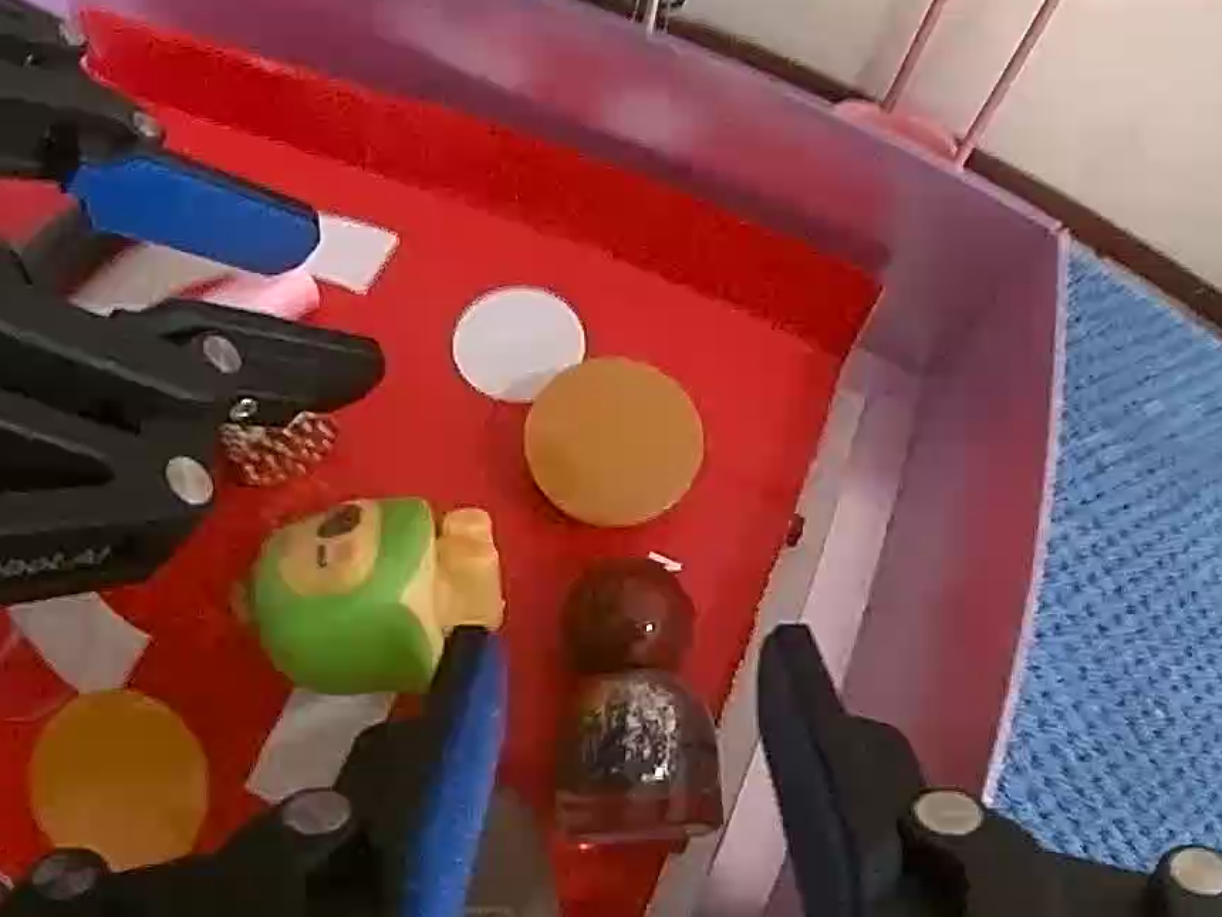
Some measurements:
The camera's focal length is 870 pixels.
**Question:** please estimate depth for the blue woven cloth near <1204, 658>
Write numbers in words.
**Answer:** twenty-one centimetres

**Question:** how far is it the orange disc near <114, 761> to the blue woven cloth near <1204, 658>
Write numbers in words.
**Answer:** twenty-seven centimetres

